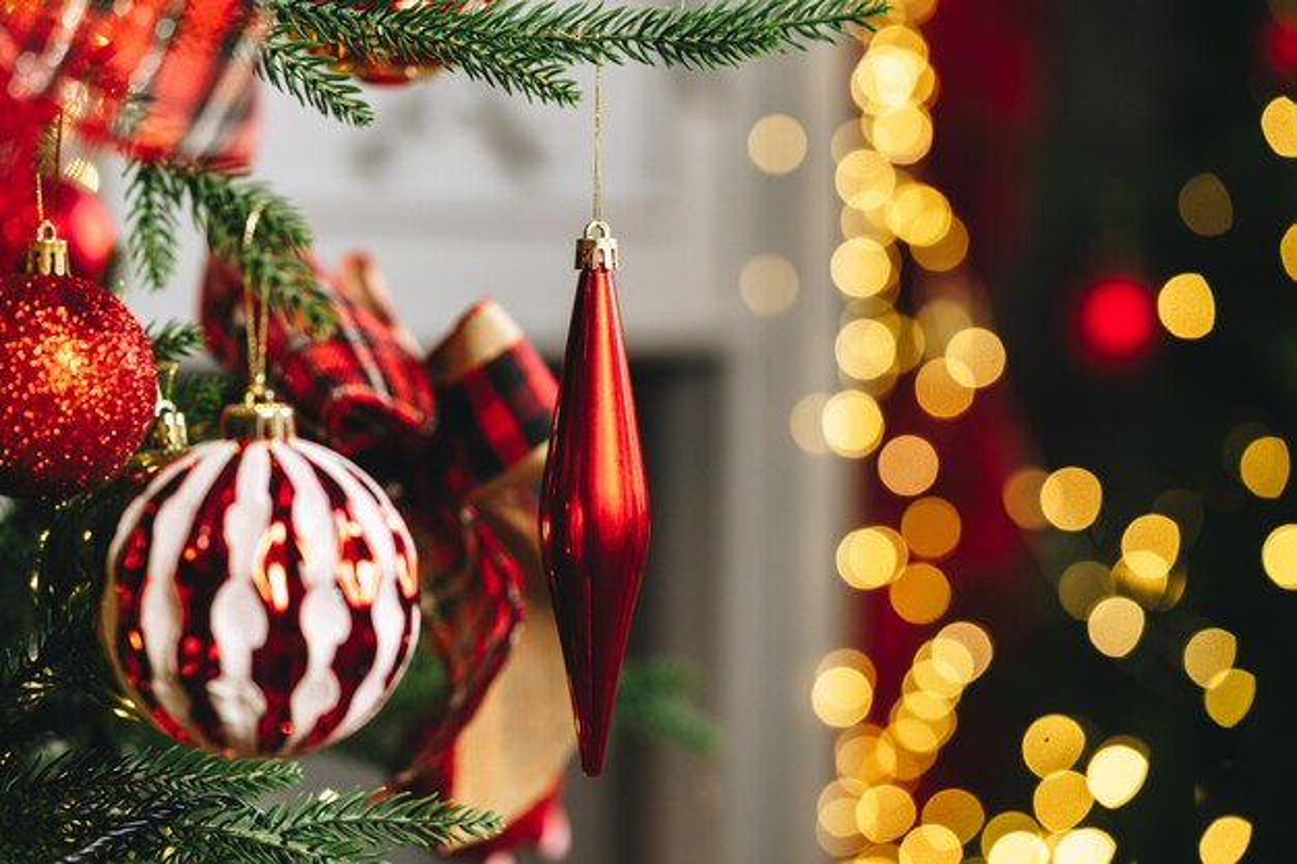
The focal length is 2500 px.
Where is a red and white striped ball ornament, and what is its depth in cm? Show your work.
Pixel: (260, 593)
Edge pixels: (255, 755), (268, 402)
Apparent size = sqrt((268 - 255)^2 + (755 - 402)^2) = 353 px
True size ≈ 8.5 cm
Distance from the camera = focal length * true size / apparent size = 2500 * 8.5 / 353 = 60.2 cm
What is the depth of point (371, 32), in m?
0.62
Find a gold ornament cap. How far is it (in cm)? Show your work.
Pixel: (166, 415)
Edge pixels: (166, 363), (168, 452)
Apparent size = sqrt((168 - 166)^2 + (452 - 363)^2) = 89 px
True size ≈ 2.4 cm
Distance from the camera = focal length * true size / apparent size = 2500 * 2.4 / 89 = 67.4 cm
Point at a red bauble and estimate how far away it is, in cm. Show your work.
Pixel: (595, 500)
Edge pixels: (591, 773), (595, 222)
Apparent size = sqrt((595 - 591)^2 + (773 - 222)^2) = 551 px
True size ≈ 13.7 cm
Distance from the camera = focal length * true size / apparent size = 2500 * 13.7 / 551 = 62.2 cm
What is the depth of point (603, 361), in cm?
62.3
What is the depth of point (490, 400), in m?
0.75
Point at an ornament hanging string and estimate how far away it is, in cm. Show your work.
Pixel: (253, 313)
Edge pixels: (253, 208), (257, 400)
Apparent size = sqrt((257 - 253)^2 + (400 - 208)^2) = 192 px
True size ≈ 5.5 cm
Distance from the camera = focal length * true size / apparent size = 2500 * 5.5 / 192 = 71.6 cm
